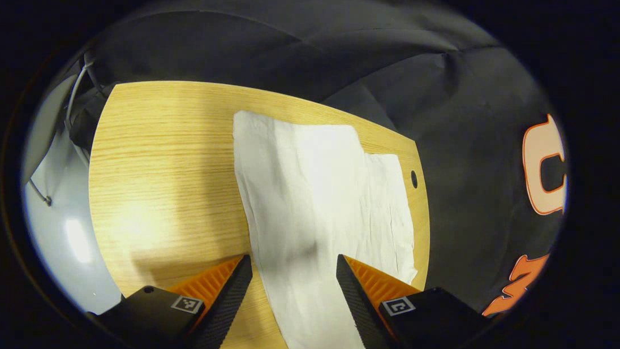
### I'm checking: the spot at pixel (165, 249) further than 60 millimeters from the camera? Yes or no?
Yes

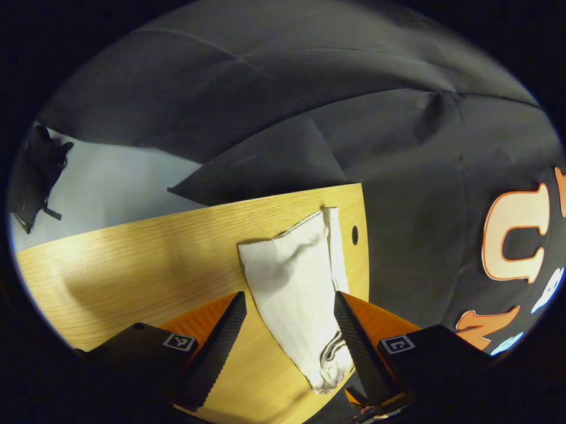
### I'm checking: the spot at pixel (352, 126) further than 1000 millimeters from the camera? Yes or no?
No

